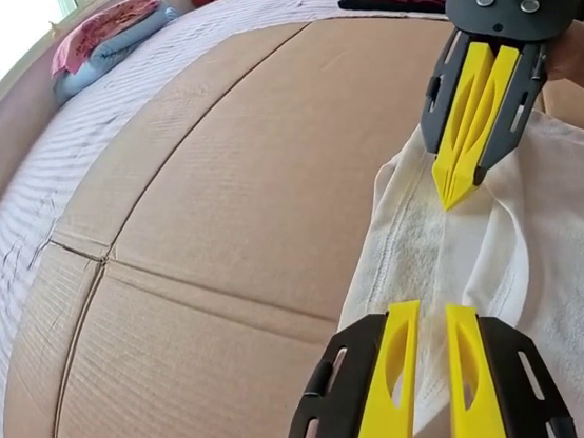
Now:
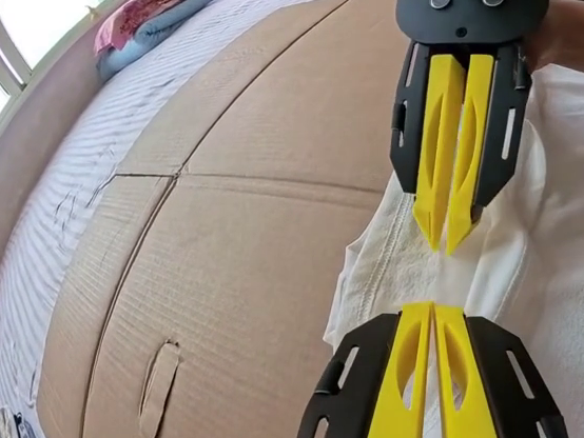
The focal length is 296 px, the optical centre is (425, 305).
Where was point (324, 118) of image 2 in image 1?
[262, 197]
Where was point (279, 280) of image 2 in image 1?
[225, 432]
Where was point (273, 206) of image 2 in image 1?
[207, 328]
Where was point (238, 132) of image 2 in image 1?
[167, 207]
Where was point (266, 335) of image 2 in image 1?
out of view
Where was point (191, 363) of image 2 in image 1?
out of view
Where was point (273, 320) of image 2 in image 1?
out of view
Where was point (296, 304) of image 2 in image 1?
out of view
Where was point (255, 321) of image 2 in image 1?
out of view
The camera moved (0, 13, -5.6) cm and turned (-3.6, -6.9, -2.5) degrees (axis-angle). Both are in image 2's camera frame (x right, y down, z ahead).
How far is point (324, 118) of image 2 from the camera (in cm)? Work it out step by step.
In image 1: (262, 197)
Lens distortion: too large to triangulate
Depth by eye ≈ 40.3 cm
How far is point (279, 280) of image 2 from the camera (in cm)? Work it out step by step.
In image 1: (225, 432)
Lens distortion: too large to triangulate
Depth by eye ≈ 32.0 cm
